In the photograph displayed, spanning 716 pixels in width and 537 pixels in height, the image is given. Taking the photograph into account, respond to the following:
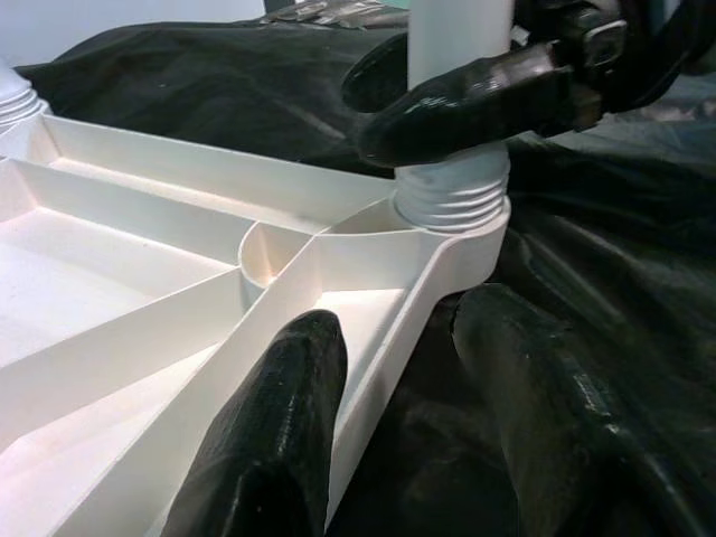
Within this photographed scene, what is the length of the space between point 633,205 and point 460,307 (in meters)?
0.160

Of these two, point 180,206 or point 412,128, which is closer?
point 412,128

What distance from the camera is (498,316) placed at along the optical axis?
0.083m

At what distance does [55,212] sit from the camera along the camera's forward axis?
9.87 inches

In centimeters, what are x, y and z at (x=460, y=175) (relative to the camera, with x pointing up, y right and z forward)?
(3.4, 3.5, 15.3)

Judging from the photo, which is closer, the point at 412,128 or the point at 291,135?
the point at 412,128

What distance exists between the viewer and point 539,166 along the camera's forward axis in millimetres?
237

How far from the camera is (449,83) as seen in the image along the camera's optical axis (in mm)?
132

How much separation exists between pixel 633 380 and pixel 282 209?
6.55 inches

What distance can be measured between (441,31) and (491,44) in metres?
0.016

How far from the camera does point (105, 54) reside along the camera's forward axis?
0.423 meters

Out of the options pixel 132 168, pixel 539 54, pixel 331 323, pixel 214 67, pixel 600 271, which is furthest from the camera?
pixel 214 67

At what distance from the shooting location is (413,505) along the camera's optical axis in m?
0.118

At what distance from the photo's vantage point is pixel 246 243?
17.0cm

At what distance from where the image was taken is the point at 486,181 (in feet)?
0.518

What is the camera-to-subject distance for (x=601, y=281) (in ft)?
0.571

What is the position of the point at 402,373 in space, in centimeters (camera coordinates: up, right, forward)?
(-3.3, 1.4, 14.9)

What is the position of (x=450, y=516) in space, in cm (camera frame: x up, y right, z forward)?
(-6.3, 2.4, 11.5)

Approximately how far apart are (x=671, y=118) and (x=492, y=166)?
188mm

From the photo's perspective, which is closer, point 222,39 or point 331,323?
point 331,323

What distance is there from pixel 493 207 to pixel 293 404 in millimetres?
127

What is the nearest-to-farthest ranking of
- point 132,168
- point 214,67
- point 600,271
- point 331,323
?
1. point 331,323
2. point 600,271
3. point 132,168
4. point 214,67

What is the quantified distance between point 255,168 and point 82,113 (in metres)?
0.213
